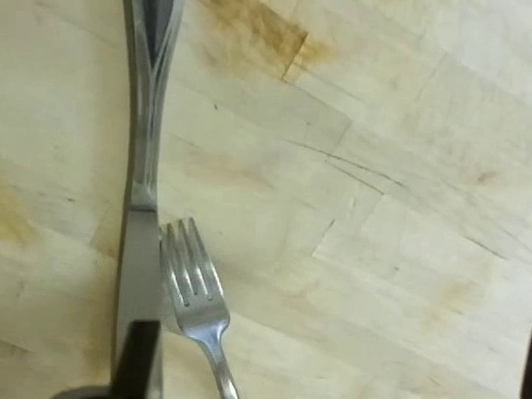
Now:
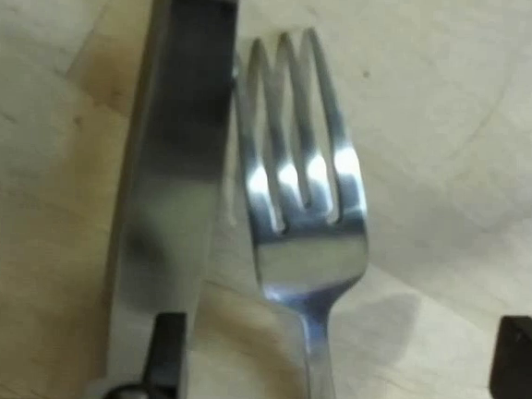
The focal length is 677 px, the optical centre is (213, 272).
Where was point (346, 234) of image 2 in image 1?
[216, 305]
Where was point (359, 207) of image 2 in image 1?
[220, 293]
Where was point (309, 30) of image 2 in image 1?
[190, 218]
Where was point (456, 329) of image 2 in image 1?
[293, 346]
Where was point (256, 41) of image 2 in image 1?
[168, 224]
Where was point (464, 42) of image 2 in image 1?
[262, 216]
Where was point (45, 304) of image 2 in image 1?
[85, 344]
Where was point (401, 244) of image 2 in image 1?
[254, 305]
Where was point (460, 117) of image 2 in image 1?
[269, 247]
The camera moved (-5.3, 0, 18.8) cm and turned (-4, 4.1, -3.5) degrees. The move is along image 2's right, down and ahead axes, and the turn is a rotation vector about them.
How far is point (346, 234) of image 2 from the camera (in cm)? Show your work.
Same point in image 1: (216, 305)
Lens distortion: small
Without the rotation = (216, 305) rotated by (4, -4.1, 3.5) degrees = (167, 256)
Shift in x = 167 - 346 = -179 px
Pixels from centre = 167 - 213 = -46 px
Depth = (focal length * move right - pixels from centre * move ahead) / shift = (677 * (-5.3) - (-46) * 18.8) / (-179) = (-3588.1 - (-864.8)) / (-179) = -2723.3 / (-179) = 15.2 cm
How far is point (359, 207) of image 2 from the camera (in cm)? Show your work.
Same point in image 1: (220, 293)
Lens distortion: small
Without the rotation = (220, 293) rotated by (4, -4.1, 3.5) degrees = (172, 245)
Shift in x = 172 - 359 = -187 px
Pixels from centre = 172 - 213 = -41 px
Depth = (focal length * move right - pixels from centre * move ahead) / shift = (677 * (-5.3) - (-41) * 18.8) / (-187) = (-3588.1 - (-770.8)) / (-187) = -2817.3 / (-187) = 15.1 cm
